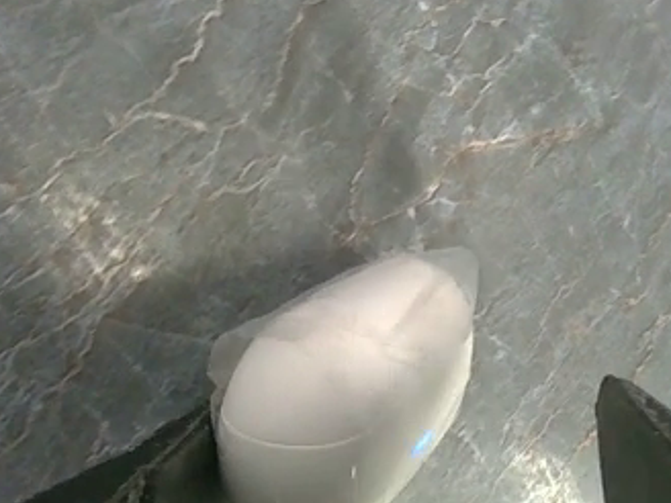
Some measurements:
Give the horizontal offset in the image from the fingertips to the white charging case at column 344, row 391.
Left: 1.2 centimeters.
